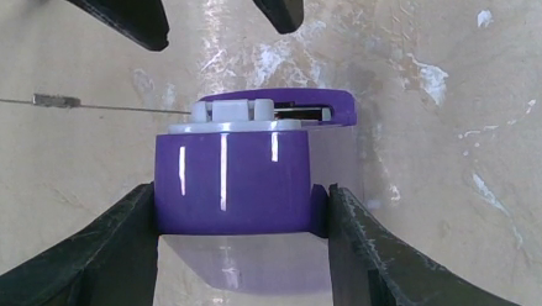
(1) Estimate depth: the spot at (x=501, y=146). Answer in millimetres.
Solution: 299 mm from the camera.
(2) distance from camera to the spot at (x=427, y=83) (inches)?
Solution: Approximately 12.3 in.
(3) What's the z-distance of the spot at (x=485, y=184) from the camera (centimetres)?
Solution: Maybe 29.9 cm.
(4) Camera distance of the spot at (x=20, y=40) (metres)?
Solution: About 0.389 m.
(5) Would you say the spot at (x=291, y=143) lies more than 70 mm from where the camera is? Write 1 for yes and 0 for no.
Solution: 1
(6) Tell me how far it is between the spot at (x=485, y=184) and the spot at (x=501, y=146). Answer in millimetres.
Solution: The distance is about 24 mm.
